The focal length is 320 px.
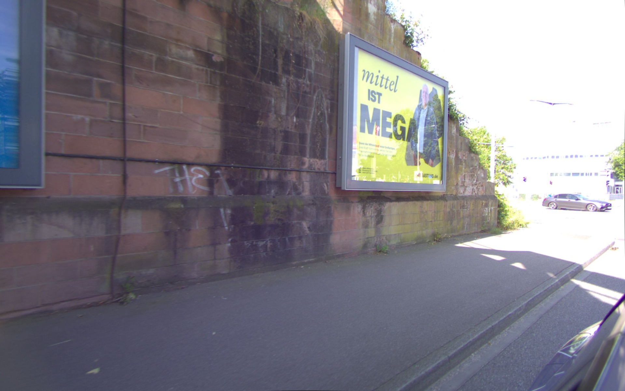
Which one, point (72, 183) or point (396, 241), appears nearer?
point (72, 183)

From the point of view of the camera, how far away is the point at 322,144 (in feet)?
19.8

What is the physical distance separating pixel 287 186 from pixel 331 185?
1043 millimetres

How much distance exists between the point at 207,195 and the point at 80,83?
1916 millimetres

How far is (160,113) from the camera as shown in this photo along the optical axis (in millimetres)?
4158

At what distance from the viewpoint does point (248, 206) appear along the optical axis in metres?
4.93

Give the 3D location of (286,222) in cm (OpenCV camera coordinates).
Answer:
(-37, 49, 543)

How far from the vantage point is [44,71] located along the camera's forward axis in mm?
3139

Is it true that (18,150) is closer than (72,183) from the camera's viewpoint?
Yes

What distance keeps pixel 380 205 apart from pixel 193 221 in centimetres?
414

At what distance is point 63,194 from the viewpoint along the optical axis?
351cm

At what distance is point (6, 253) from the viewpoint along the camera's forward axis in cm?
318

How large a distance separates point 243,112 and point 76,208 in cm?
247

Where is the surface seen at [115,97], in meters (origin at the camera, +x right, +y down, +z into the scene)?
(-2.28, -1.07, 3.81)

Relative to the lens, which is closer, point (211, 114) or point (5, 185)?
point (5, 185)

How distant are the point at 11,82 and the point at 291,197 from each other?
370 centimetres

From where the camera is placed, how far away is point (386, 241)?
23.8ft

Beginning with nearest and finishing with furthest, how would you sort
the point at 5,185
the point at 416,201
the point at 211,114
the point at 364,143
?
the point at 5,185, the point at 211,114, the point at 364,143, the point at 416,201

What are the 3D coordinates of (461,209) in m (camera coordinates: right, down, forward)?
(4.59, 0.51, 9.69)

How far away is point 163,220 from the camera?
411 cm

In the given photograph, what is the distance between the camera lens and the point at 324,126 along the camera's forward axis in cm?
604

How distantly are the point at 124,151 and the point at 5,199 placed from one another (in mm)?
1181

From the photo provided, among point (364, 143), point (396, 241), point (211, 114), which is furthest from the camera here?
point (396, 241)
